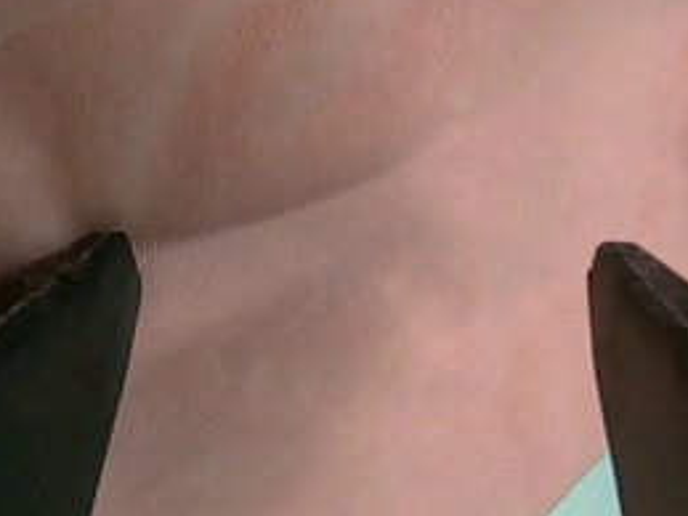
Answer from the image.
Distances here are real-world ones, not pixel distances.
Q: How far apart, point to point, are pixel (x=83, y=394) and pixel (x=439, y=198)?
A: 82 mm
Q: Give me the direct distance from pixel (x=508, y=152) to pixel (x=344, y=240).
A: 42 mm
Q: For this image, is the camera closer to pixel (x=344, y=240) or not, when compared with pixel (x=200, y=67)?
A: nope
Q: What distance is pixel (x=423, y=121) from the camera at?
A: 179 mm
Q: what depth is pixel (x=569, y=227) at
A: 228 mm
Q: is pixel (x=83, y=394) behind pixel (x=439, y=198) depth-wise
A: nope
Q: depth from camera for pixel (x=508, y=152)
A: 202 mm
